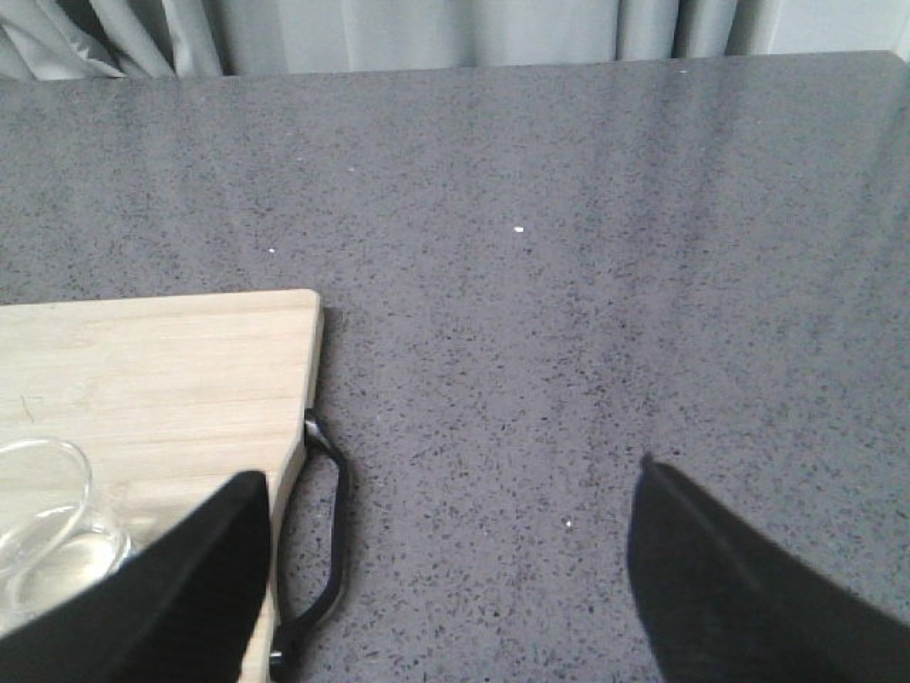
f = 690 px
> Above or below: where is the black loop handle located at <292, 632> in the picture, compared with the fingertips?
Below
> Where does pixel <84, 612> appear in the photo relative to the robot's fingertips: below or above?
Below
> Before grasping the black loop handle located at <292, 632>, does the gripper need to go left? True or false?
True
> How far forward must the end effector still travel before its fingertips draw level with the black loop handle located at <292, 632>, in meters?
0.092 m
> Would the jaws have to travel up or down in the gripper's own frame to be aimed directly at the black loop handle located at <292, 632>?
Down
